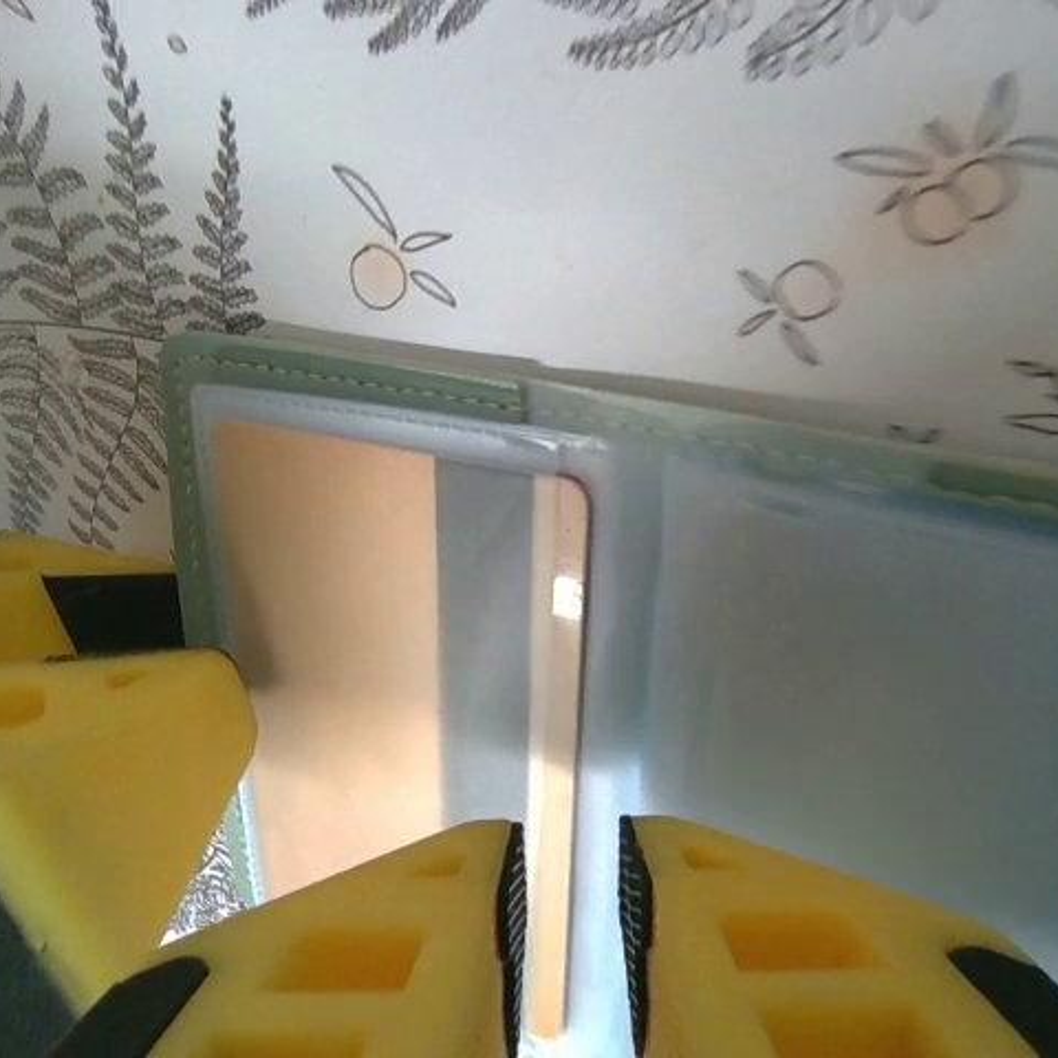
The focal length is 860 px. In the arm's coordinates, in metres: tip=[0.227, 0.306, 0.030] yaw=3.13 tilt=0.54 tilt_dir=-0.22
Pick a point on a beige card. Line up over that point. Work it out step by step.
Beige card: at (327, 640)
Where the gripper would land: (623, 795)
Error right in the picture ≈ -0.043 m
Error up in the picture ≈ 0.012 m
Picture right, in the arm's axes = (cos(yaw), sin(yaw)) = (cos(3.13), sin(3.13)) = (-1.000, 0.012)
Picture up, in the arm's axes = (-sin(yaw), cos(yaw)) = (-0.012, -1.000)
Move = error right × picture right + error up × picture up = -0.043 × (-1.000, 0.012) + 0.012 × (-0.012, -1.000) = (0.043, -0.013) m
New position = tip + move = (0.227, 0.306) + (0.043, -0.013) = (0.270, 0.293) m
Length of the move = √(0.043² + (-0.013)²) = 0.045 m
Lined up already (within 0.02 m)? 0.045 ≥ 0.02, so no
